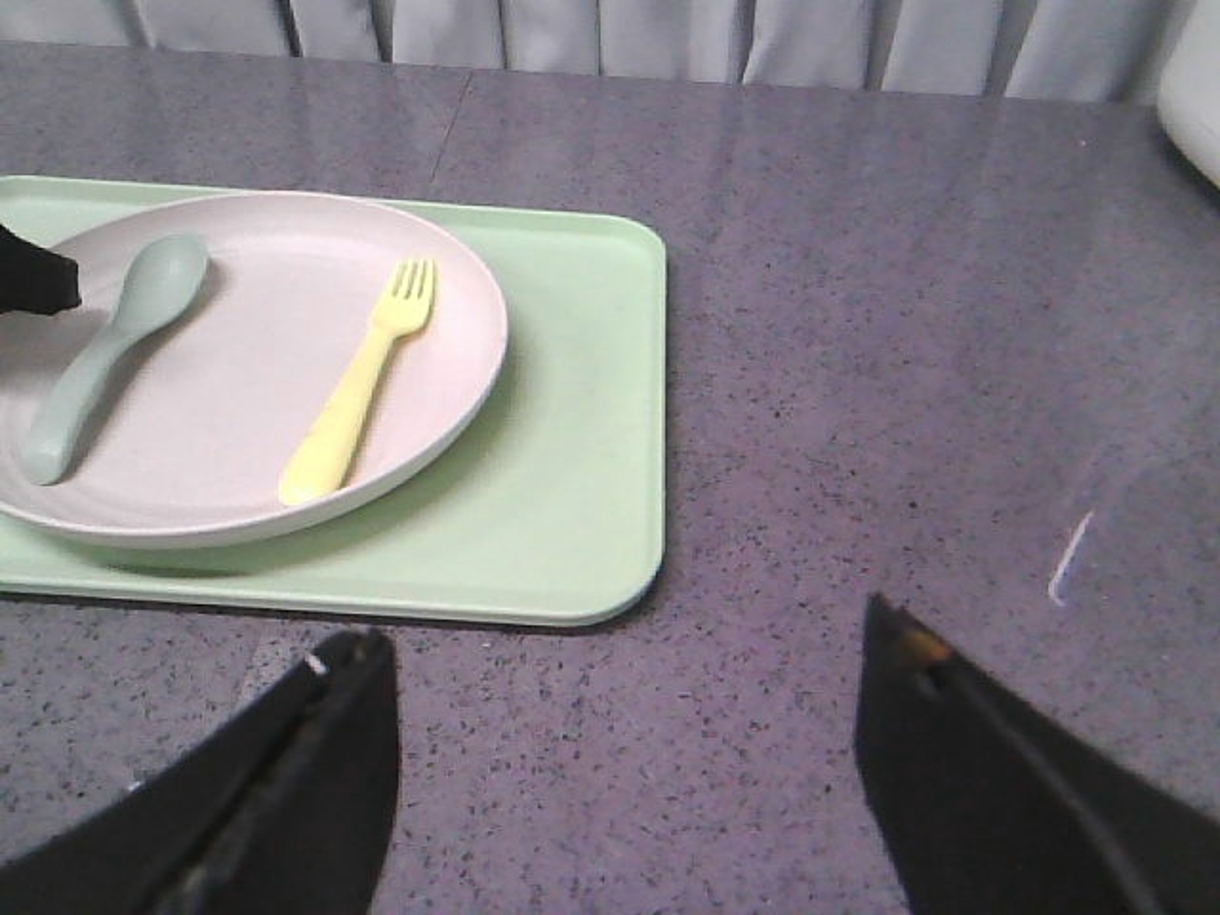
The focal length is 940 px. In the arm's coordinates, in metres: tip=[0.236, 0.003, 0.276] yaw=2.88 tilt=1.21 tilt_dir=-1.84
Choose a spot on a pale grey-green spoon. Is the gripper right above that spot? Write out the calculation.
Pale grey-green spoon: pixel (162, 281)
Spot straight below the gripper: below the image
Error right in the image ~ -0.206 m
Error up in the image ~ 0.308 m
Image right, in the arm's axes = (cos(yaw), sin(yaw)) = (cos(2.88), sin(2.88)) = (-0.966, 0.259)
Image up, in the arm's axes = (-sin(yaw), cos(yaw)) = (-0.259, -0.966)
Move = error right * image right + error up * image up = -0.206 * (-0.966, 0.259) + 0.308 * (-0.259, -0.966) = (0.119, -0.351) m
Target = tip + move = (0.236, 0.003) + (0.119, -0.351) = (0.355, -0.348) m
Length of the move = sqrt(0.119**2 + (-0.351)**2) = 0.371 m
Lined up (within 0.02 m)? 0.371 >= 0.02, so no
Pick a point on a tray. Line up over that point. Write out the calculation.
Tray: pixel (530, 525)
Spot straight below the gripper: below the image
Error right in the image ~ -0.030 m
Error up in the image ~ 0.176 m
Image right, in the arm's axes = (cos(yaw), sin(yaw)) = (cos(2.88), sin(2.88)) = (-0.966, 0.259)
Image up, in the arm's axes = (-sin(yaw), cos(yaw)) = (-0.259, -0.966)
Move = error right * image right + error up * image up = -0.030 * (-0.966, 0.259) + 0.176 * (-0.259, -0.966) = (-0.017, -0.178) m
Target = tip + move = (0.236, 0.003) + (-0.017, -0.178) = (0.219, -0.175) m
Length of the move = sqrt((-0.017)**2 + (-0.178)**2) = 0.179 m
Already lined up (within 0.02 m)? 0.179 >= 0.02, so no
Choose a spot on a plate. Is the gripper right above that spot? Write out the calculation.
Plate: pixel (210, 408)
Spot straight below the gripper: below the image
Error right in the image ~ -0.165 m
Error up in the image ~ 0.235 m
Image right, in the arm's axes = (cos(yaw), sin(yaw)) = (cos(2.88), sin(2.88)) = (-0.966, 0.259)
Image up, in the arm's axes = (-sin(yaw), cos(yaw)) = (-0.259, -0.966)
Move = error right * image right + error up * image up = -0.165 * (-0.966, 0.259) + 0.235 * (-0.259, -0.966) = (0.099, -0.270) m
Target = tip + move = (0.236, 0.003) + (0.099, -0.270) = (0.335, -0.267) m
Length of the move = sqrt(0.099**2 + (-0.270)**2) = 0.288 m
Lined up (within 0.02 m)? 0.288 >= 0.02, so no
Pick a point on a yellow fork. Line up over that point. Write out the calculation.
Yellow fork: pixel (315, 471)
Spot straight below the gripper: below the image
Error right in the image ~ -0.111 m
Error up in the image ~ 0.192 m
Image right, in the arm's axes = (cos(yaw), sin(yaw)) = (cos(2.88), sin(2.88)) = (-0.966, 0.259)
Image up, in the arm's axes = (-sin(yaw), cos(yaw)) = (-0.259, -0.966)
Move = error right * image right + error up * image up = -0.111 * (-0.966, 0.259) + 0.192 * (-0.259, -0.966) = (0.057, -0.214) m
Target = tip + move = (0.236, 0.003) + (0.057, -0.214) = (0.293, -0.211) m
Length of the move = sqrt(0.057**2 + (-0.214)**2) = 0.221 m
Already lined up (within 0.02 m)? 0.221 >= 0.02, so no
